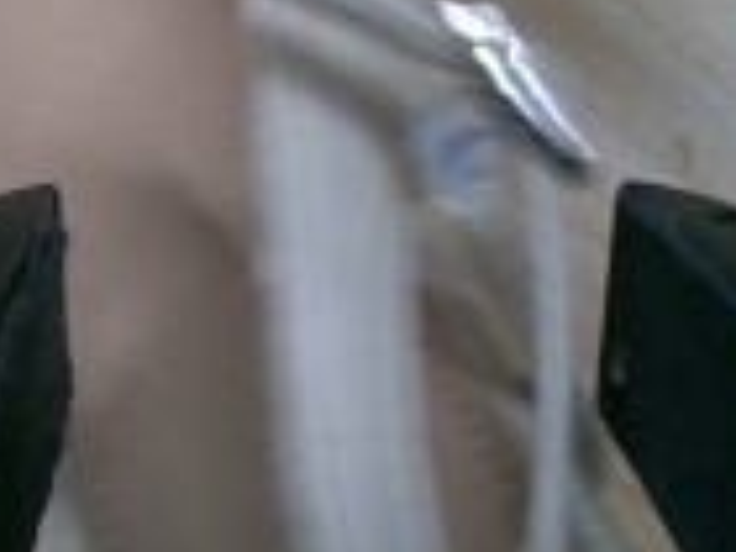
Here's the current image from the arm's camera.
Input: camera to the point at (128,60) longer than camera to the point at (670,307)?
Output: yes
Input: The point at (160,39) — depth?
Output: 15.0 centimetres
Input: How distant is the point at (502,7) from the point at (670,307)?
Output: 7.9 centimetres
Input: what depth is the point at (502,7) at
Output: 16.0 centimetres
